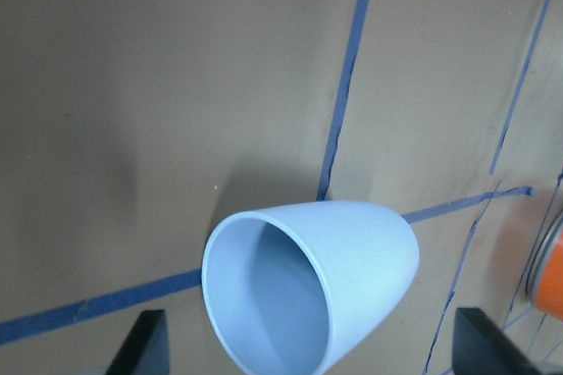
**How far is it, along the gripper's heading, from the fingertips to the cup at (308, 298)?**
Around 11.3 centimeters.

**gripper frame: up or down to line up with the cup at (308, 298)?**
Down.

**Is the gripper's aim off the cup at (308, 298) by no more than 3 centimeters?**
No.

